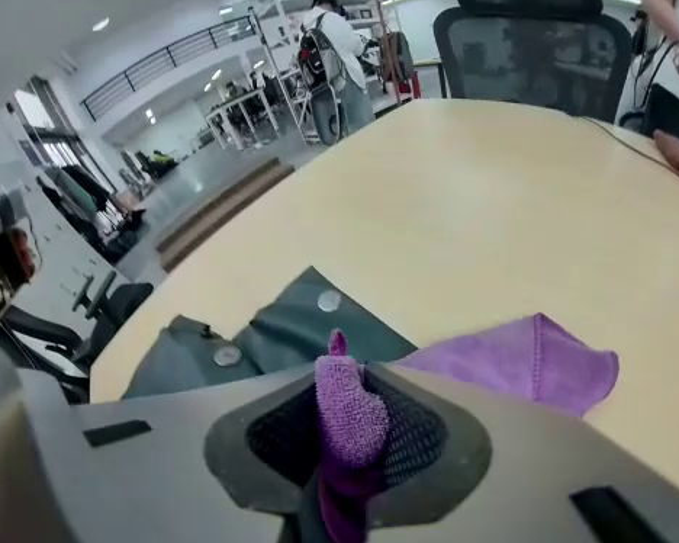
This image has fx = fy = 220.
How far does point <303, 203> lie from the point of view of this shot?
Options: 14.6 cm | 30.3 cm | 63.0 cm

30.3 cm

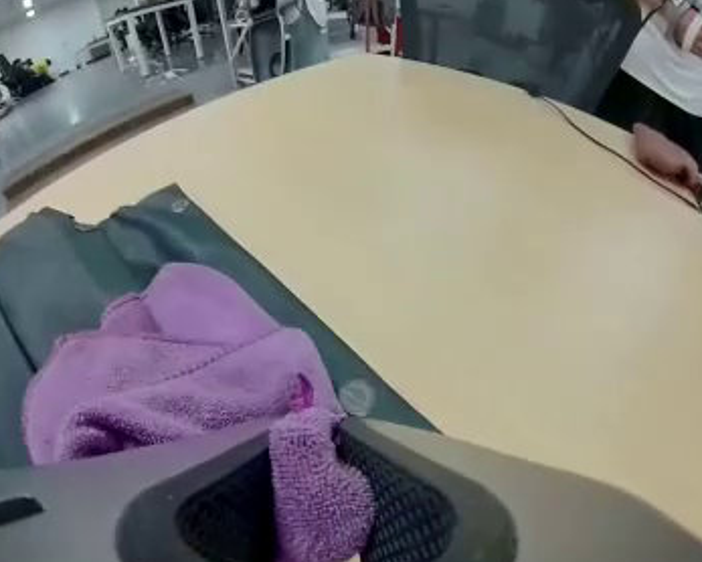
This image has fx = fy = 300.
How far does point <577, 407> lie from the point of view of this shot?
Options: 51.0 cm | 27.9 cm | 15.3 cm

15.3 cm

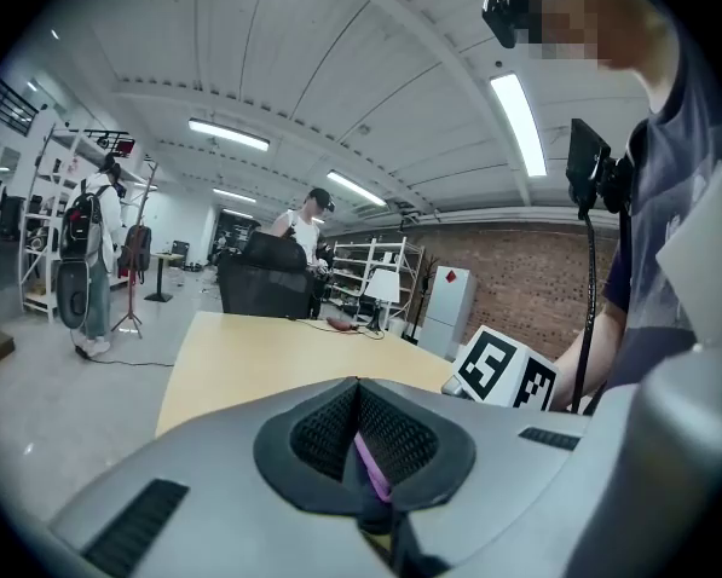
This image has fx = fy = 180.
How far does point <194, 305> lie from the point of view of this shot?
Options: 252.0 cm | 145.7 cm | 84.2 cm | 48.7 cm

252.0 cm

